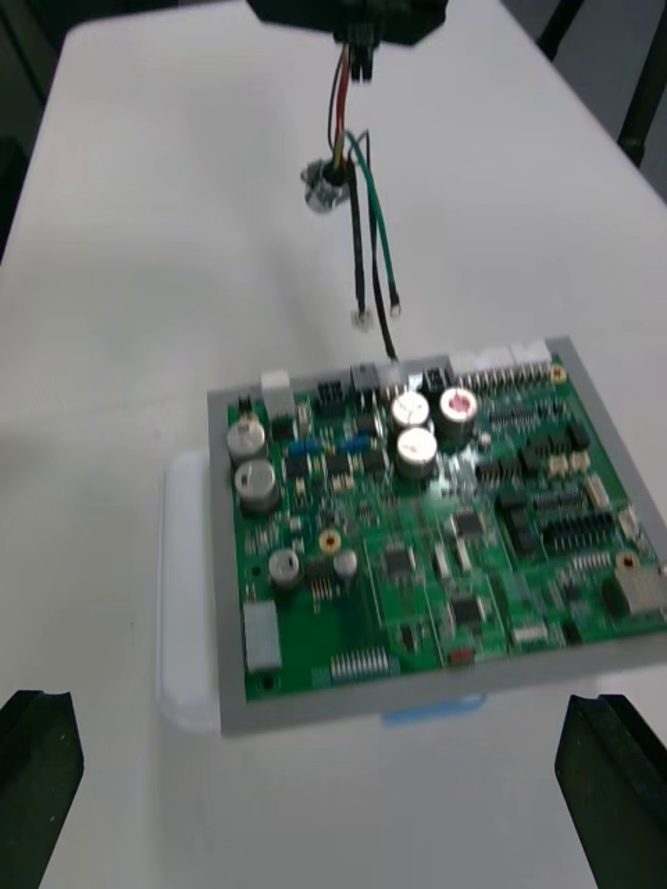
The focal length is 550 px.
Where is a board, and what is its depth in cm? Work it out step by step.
Position in the image: (528, 525)
Edges: (235, 545), (623, 484)
Span in the image = sqrt((623 - 235)^2 + (545 - 484)^2) = 393 px
Physical span: about 17.0 cm
Depth = focal length * physical span / span in the image = 550 * 17.0 / 393 = 23.8 cm
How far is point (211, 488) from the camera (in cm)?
25.0
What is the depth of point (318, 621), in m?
0.216
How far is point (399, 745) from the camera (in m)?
0.321
